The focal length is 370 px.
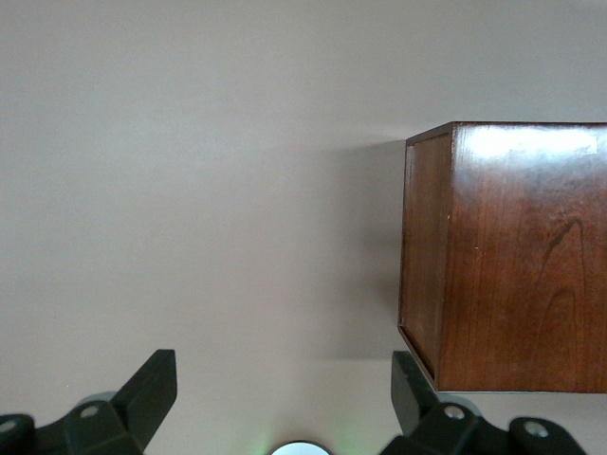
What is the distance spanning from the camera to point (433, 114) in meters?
0.63

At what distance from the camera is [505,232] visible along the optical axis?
0.45 metres

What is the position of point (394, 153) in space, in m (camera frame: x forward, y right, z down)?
(0.638, 0.152, -0.137)

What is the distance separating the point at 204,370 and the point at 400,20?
0.71 metres

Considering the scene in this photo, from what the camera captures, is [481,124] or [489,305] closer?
[481,124]

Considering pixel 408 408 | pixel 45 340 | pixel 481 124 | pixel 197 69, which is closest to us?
pixel 408 408

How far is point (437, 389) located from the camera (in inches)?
18.75

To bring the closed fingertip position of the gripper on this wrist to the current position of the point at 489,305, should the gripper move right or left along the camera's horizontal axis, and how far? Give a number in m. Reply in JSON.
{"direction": "right", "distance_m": 0.240}

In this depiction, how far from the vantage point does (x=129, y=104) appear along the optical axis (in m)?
0.63

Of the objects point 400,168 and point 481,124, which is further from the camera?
point 400,168

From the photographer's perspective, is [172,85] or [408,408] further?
[172,85]

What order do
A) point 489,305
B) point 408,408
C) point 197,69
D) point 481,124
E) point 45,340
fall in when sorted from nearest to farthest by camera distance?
point 408,408, point 481,124, point 489,305, point 197,69, point 45,340

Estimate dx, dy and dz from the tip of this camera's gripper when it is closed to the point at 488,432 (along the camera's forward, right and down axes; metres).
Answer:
(-0.061, 0.062, -0.005)

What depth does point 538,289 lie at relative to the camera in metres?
0.46

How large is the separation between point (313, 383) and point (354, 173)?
40.0 cm

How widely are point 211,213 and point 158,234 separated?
0.10 metres

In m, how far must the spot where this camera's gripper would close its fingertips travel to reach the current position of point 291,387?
0.58

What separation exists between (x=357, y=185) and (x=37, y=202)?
0.57 metres

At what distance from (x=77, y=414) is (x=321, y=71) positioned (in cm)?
61.6

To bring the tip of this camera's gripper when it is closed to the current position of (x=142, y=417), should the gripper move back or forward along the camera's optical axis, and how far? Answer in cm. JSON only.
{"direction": "back", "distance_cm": 4.2}

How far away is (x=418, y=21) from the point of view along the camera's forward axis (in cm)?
60.9

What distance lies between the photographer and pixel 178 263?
2.183ft

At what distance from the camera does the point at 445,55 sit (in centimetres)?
61.6

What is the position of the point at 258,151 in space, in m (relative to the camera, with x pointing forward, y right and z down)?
(0.638, -0.083, -0.140)

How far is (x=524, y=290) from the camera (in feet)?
1.50

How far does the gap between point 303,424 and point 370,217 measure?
1.380 feet

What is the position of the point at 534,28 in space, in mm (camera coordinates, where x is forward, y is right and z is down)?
(611, 382, -340)
